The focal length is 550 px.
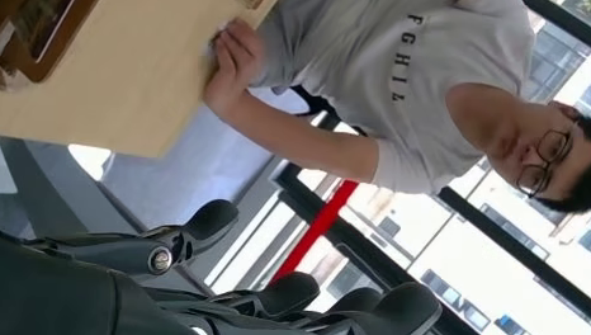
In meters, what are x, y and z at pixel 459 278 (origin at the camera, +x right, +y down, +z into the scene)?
(1.125, 0.761, 3.762)

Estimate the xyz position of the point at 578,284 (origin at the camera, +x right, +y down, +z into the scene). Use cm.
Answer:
(178.4, 73.9, 344.7)

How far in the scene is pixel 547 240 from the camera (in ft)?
11.726

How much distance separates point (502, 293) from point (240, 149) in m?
1.987

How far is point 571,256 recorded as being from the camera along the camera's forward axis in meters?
3.495

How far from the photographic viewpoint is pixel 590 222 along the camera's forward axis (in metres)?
3.479

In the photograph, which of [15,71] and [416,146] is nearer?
[15,71]

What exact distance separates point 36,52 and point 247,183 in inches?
136.98

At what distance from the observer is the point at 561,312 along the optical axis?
11.395 ft

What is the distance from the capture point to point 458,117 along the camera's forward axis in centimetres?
97.2

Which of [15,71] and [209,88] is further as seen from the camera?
[209,88]

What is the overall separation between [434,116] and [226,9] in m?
0.451

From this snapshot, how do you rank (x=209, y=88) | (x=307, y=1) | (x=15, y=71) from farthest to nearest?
1. (x=307, y=1)
2. (x=209, y=88)
3. (x=15, y=71)

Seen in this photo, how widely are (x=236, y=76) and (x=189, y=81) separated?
0.068 meters

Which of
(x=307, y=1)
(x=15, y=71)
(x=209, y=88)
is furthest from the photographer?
(x=307, y=1)

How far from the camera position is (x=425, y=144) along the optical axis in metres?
1.004

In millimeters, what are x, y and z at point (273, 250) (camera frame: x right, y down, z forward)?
(-180, 665, 4392)

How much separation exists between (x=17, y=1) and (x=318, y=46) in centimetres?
79.9

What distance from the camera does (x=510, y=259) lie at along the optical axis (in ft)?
11.959

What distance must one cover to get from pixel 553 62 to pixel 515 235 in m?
1.165

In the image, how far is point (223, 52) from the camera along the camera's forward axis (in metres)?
0.763

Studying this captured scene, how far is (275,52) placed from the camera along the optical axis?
3.609ft
